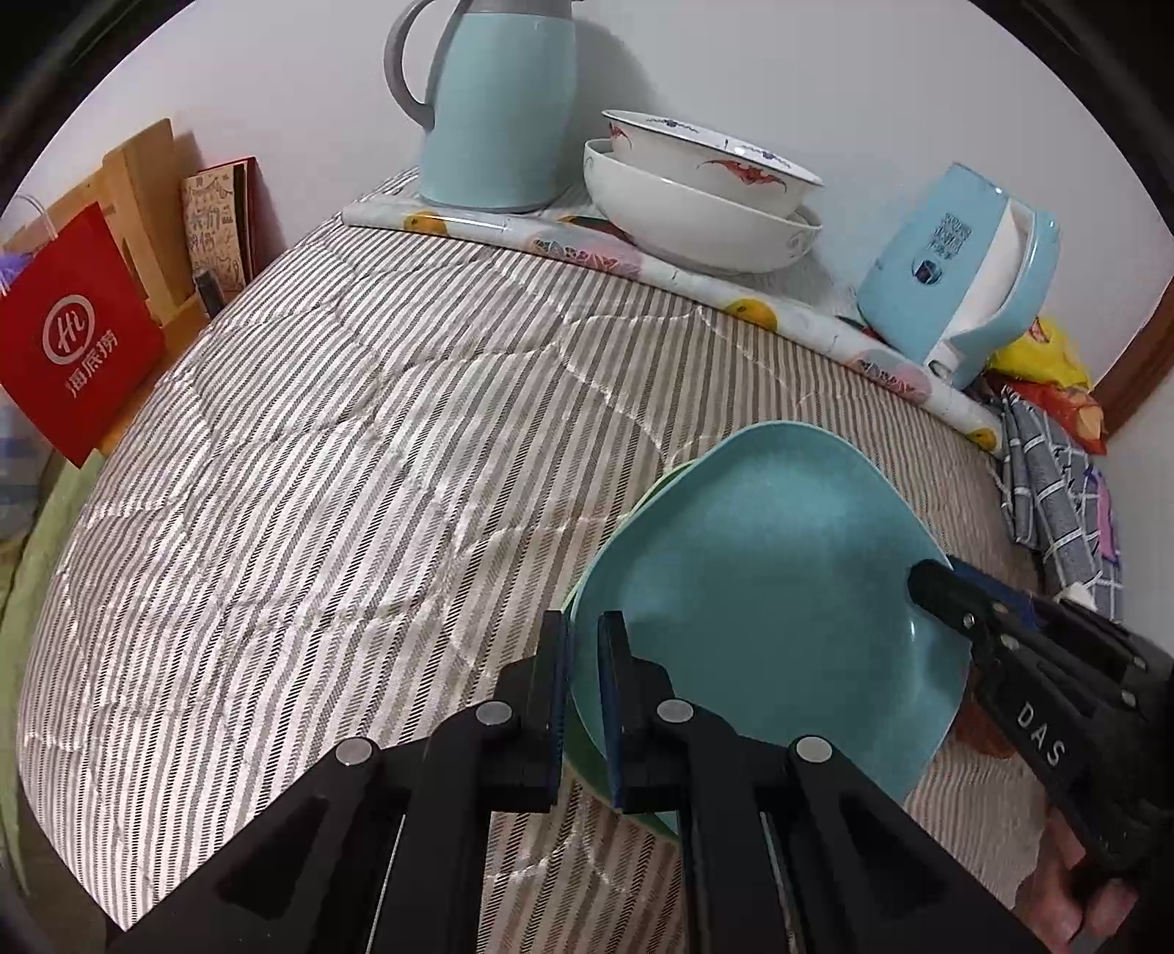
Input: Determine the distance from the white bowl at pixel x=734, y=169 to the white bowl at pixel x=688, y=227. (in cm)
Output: 5.2 cm
